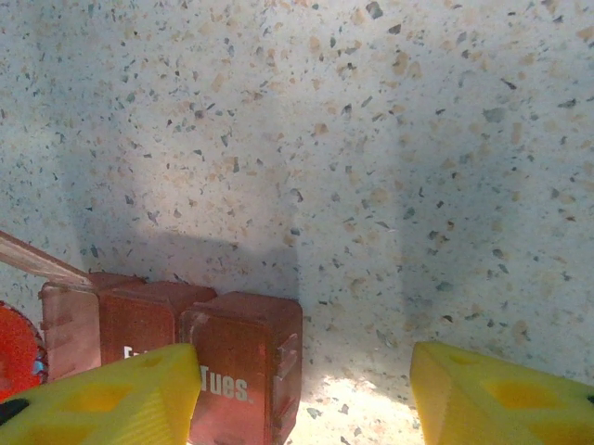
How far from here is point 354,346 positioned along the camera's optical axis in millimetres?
102

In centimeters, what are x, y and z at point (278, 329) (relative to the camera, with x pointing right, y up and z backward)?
(-0.5, -2.6, -9.1)

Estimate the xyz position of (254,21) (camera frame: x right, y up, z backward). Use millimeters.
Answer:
(-13, 59, -105)

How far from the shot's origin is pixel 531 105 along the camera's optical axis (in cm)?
8.2

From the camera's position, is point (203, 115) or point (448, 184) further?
point (203, 115)

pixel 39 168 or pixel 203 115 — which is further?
pixel 39 168

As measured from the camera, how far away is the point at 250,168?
10.9 centimetres

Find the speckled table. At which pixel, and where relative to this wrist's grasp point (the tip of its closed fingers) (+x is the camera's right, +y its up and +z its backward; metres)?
(391, 139), offset (0.023, 0.057, -0.001)

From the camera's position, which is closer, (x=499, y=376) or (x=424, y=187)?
(x=499, y=376)

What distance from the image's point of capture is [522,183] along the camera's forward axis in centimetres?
8.4

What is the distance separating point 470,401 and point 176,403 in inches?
2.34

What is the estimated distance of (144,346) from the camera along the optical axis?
0.333ft

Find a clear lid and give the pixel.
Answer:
(36, 260)

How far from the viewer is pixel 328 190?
0.101 m

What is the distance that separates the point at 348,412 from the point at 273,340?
0.118 feet

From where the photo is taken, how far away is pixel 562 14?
0.257ft

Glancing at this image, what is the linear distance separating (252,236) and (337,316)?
3.4 centimetres

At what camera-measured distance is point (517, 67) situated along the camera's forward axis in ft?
0.270

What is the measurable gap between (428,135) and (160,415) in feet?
0.283
